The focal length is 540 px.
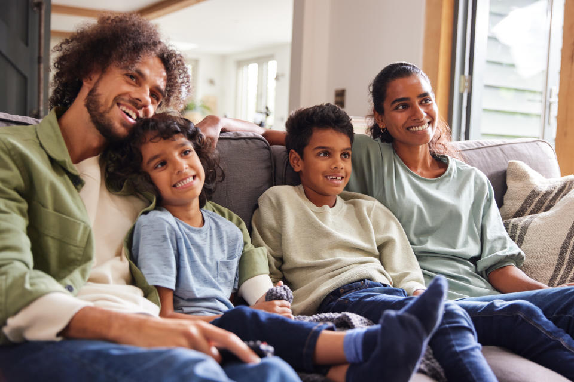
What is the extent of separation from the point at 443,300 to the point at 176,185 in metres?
0.73

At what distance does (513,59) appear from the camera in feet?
12.0

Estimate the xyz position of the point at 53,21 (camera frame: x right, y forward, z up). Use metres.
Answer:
(-4.15, 9.55, 3.02)

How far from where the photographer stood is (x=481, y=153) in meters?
2.20

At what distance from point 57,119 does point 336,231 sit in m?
0.84

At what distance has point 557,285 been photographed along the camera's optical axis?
1.73 meters

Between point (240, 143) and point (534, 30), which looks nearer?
point (240, 143)

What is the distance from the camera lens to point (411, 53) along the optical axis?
144 inches

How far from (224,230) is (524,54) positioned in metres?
2.98

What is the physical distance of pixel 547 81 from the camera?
329cm

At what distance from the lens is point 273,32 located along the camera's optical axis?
9.51m

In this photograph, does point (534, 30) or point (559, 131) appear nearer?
point (559, 131)

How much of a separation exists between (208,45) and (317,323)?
431 inches

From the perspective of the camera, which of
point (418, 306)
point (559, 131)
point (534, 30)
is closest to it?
point (418, 306)

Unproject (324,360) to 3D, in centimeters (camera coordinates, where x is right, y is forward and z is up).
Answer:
(7, 104, -33)

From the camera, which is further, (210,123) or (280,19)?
(280,19)

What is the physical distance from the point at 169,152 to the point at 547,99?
2.73m

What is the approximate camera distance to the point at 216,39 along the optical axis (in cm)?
1066

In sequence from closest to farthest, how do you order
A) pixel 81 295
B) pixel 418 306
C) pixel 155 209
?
1. pixel 418 306
2. pixel 81 295
3. pixel 155 209

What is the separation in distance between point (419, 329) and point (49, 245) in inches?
30.7

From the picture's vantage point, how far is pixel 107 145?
4.69 ft

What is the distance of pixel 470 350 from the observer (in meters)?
1.11

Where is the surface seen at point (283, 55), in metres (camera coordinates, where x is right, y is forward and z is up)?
(-0.08, 10.49, 2.65)
